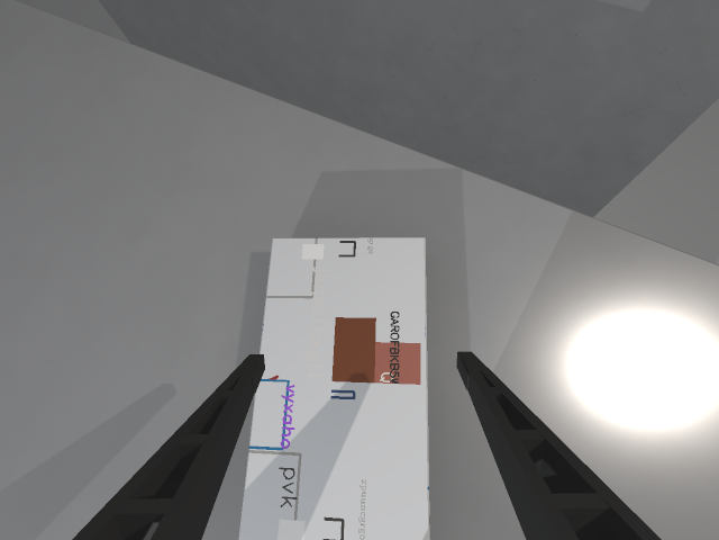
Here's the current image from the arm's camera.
Find the distance between the box at (342, 394) and the camera.
[A] 31.7 centimeters
[B] 19.6 centimeters
[C] 51.4 centimeters
[B] 19.6 centimeters
What's the depth to the spot at pixel (214, 84)?
[A] 29.9 centimeters
[B] 14.3 centimeters
[C] 62.6 centimeters
[A] 29.9 centimeters
Compute the depth of the spot at pixel (9, 469) in camera coordinates.
[A] 48.1 centimeters
[B] 10.7 centimeters
[C] 102.1 centimeters
[D] 22.6 centimeters
[D] 22.6 centimeters
Which lies at the greater depth: the spot at pixel (214, 352) or the spot at pixel (485, 492)?
[A] the spot at pixel (214, 352)
[B] the spot at pixel (485, 492)
[A] the spot at pixel (214, 352)
